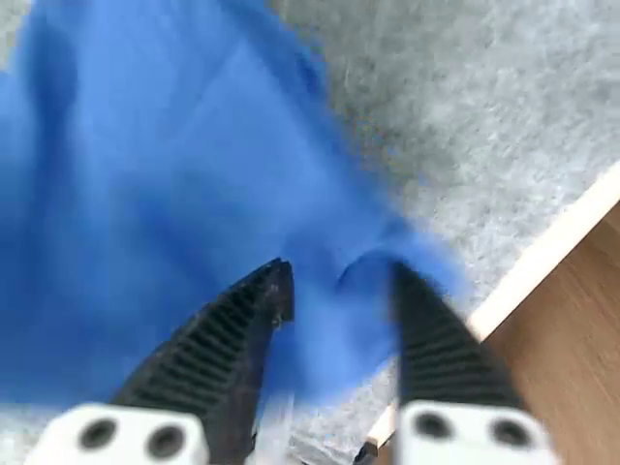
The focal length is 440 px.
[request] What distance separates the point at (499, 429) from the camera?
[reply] 7.8 cm
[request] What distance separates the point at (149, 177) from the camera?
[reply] 16.2 cm
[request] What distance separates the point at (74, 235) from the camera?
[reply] 16.9 cm
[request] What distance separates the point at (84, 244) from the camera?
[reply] 17.0 cm
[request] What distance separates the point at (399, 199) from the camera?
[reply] 16.2 cm
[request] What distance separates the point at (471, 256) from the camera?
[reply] 17.1 cm
